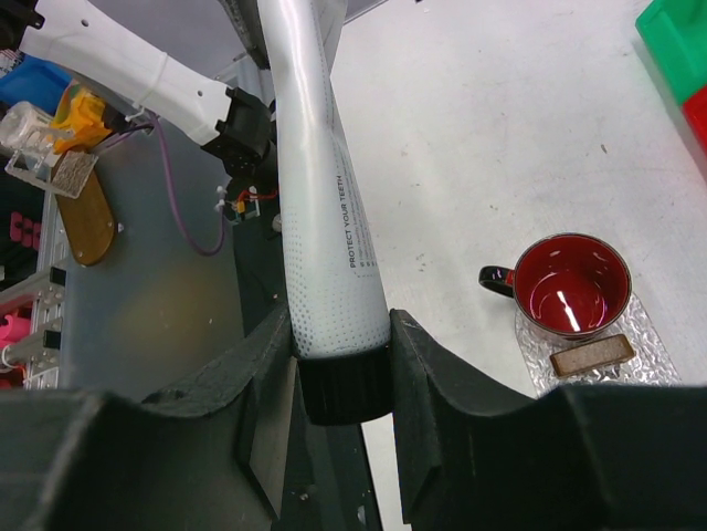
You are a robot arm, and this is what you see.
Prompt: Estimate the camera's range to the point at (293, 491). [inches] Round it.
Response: 19 inches

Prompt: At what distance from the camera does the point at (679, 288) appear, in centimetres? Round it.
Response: 40 centimetres

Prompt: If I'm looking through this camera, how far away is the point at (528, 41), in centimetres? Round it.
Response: 56 centimetres

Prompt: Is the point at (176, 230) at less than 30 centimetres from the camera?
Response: no

